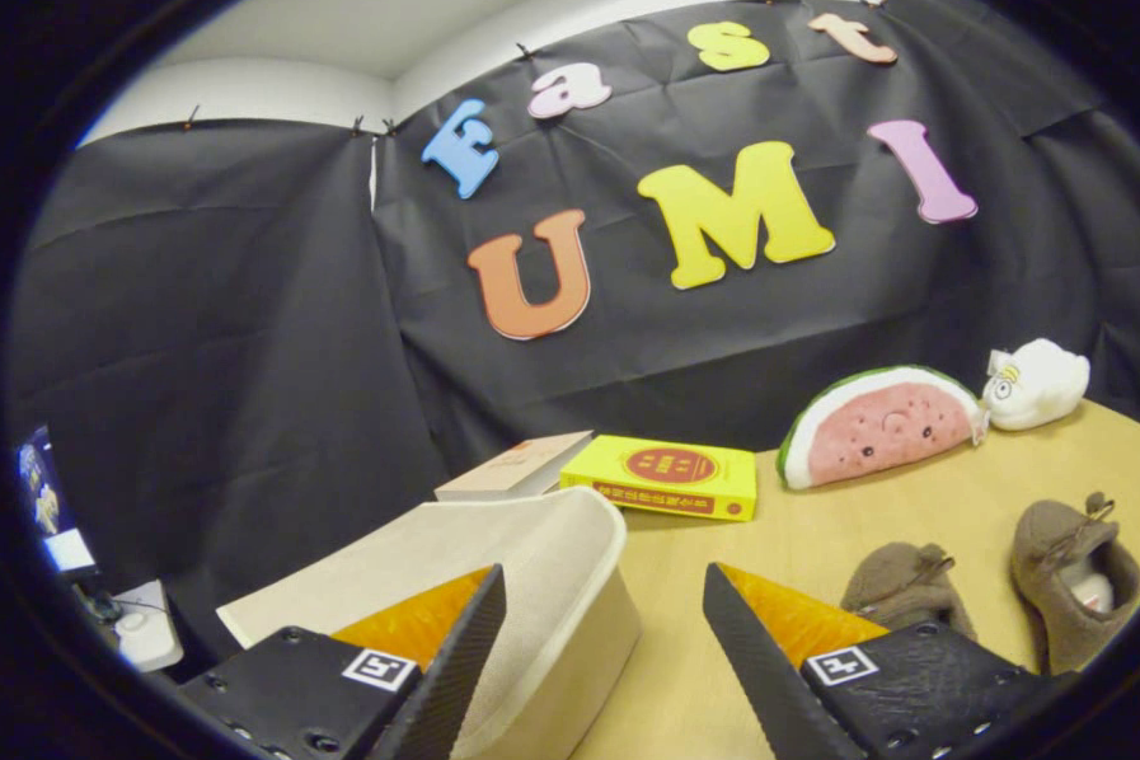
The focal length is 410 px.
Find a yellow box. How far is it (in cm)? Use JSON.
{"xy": [662, 477], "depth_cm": 50.8}
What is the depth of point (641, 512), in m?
0.565
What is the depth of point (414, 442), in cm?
102.9
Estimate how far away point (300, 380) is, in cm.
78.7
